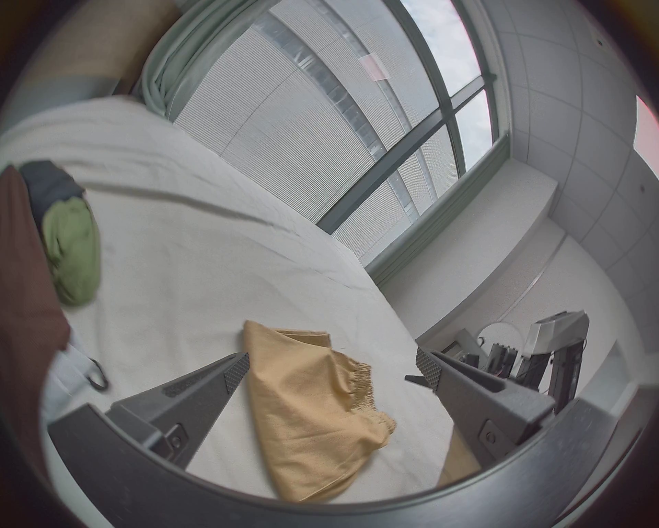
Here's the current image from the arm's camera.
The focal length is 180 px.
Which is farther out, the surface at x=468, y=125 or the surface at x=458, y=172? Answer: the surface at x=458, y=172
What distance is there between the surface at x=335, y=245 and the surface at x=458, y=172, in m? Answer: approximately 1.78 metres
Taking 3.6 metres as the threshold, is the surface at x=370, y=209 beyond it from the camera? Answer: nope
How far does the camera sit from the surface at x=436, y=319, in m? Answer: approximately 1.67 metres
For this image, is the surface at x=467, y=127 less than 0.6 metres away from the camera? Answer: nope
